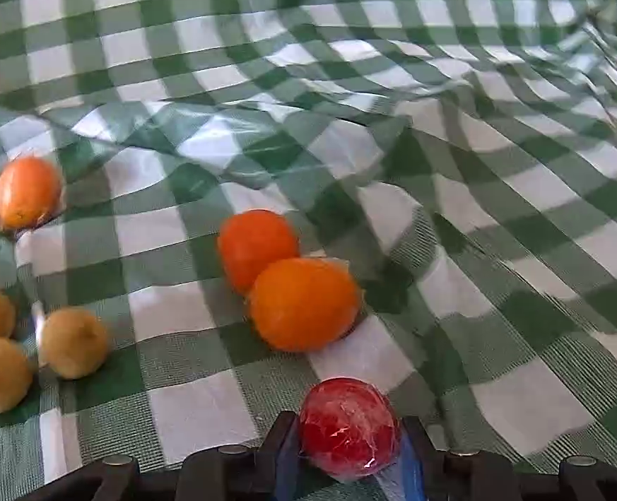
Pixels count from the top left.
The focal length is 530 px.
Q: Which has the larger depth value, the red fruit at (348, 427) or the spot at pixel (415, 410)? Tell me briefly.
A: It's the spot at pixel (415, 410).
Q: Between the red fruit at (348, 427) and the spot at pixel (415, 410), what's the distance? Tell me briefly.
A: Best guess: 3.6 centimeters.
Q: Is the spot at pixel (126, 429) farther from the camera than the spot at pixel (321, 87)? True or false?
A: false
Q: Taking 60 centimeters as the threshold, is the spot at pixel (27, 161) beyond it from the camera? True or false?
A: false
